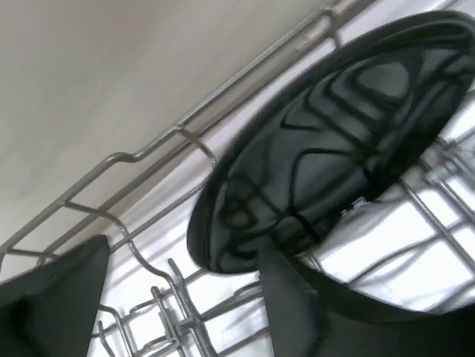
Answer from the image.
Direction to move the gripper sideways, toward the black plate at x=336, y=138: right.
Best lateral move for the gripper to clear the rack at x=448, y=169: left.
